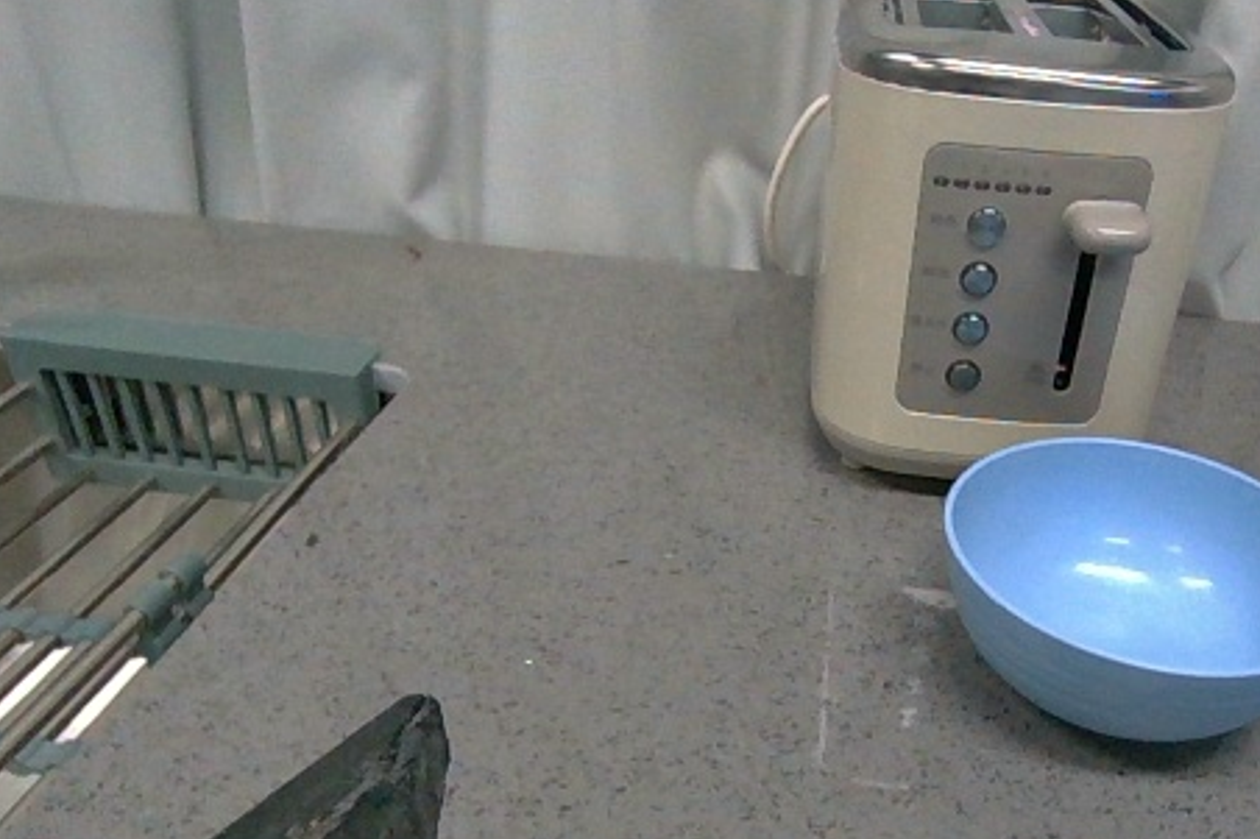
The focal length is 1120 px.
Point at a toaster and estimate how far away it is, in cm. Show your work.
Location: (1027, 126)
Edges: (827, 215), (1191, 244)
Size in pixels = √((1191 - 827)² + (244 - 215)²) = 365 px
Real size ≈ 14.3 cm
Depth = focal length · real size / size in pixels = 1120 · 14.3 / 365 = 43.9 cm
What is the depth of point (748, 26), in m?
0.653
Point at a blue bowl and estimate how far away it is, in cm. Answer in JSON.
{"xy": [1158, 597], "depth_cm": 42.7}
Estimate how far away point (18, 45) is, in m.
0.703
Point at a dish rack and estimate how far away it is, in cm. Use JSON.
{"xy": [85, 517], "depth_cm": 60.5}
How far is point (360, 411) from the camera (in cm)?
58.5
